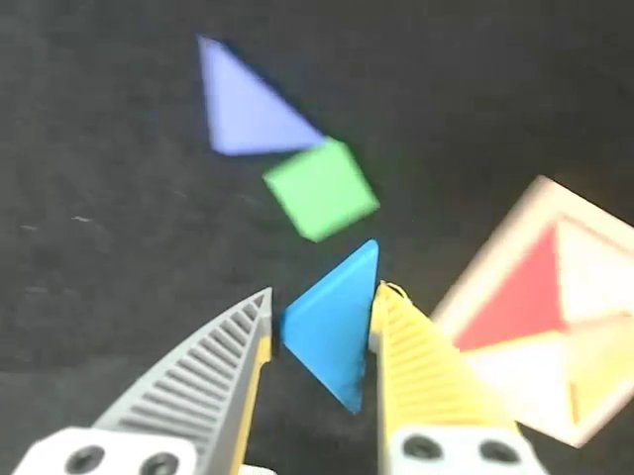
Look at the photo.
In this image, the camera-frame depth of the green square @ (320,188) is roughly 21 centimeters.
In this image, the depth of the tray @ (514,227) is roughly 22 centimeters.
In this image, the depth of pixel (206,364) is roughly 10 centimeters.
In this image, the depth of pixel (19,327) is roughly 24 centimeters.
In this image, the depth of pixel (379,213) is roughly 21 centimeters.
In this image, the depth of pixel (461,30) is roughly 19 centimeters.
